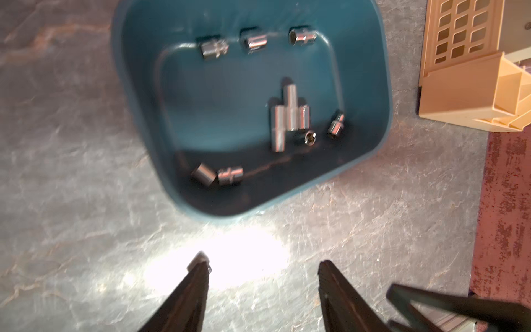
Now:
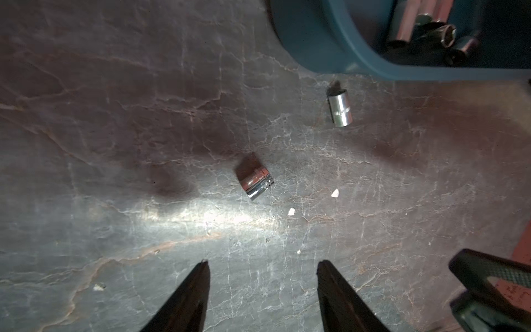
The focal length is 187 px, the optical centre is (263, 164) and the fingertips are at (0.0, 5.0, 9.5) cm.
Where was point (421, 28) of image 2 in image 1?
[296, 133]
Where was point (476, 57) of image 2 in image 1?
[350, 128]
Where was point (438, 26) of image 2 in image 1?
[304, 132]
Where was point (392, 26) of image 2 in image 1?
[272, 144]
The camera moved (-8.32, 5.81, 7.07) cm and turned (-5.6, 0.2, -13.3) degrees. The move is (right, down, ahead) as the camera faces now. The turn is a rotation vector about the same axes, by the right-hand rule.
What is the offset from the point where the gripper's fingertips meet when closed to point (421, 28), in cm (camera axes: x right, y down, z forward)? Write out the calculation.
Match in image 1: (296, 133)
Lens distortion: small
Corrected for the turn = (296, 133) rotated by (5.6, -0.2, 13.3) degrees = (304, 123)
Disparity in x = 304 − 421 = -117 px
Pixels from centre = 304 − 263 = 41 px
Depth = (focal length × move right − pixels from centre × move ahead) ÷ disparity = (187 × (-8.32) − 41 × 7.07) ÷ (-117) = (-1555.84 − 289.87) ÷ (-117) = -1845.71 ÷ (-117) = 15.8 cm
Right of the camera ≈ 13.5 cm
Down from the camera ≈ -10.8 cm
Offset = (right, down, depth) − fingertips = (13.5, -10.8, 15.8) − (0.0, 5.0, 9.5) = (13.5, -15.8, 6.3) cm
Would closing now pinch that exact spot? no
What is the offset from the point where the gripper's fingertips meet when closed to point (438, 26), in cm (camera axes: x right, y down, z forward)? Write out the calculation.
Match in image 1: (304, 132)
Lens distortion: small
Corrected for the turn = (304, 132) rotated by (5.6, -0.2, 13.3) degrees = (313, 124)
Disparity in x = 313 − 438 = -125 px
Pixels from centre = 313 − 263 = 50 px
Depth = (focal length × move right − pixels from centre × move ahead) ÷ disparity = (187 × (-8.32) − 50 × 7.07) ÷ (-125) = (-1555.84 − 353.5) ÷ (-125) = -1909.34 ÷ (-125) = 15.3 cm
Right of the camera ≈ 14.4 cm
Down from the camera ≈ -10.7 cm
Offset = (right, down, depth) − fingertips = (14.4, -10.7, 15.3) − (0.0, 5.0, 9.5) = (14.4, -15.7, 5.8) cm
Would closing now pinch that exact spot? no
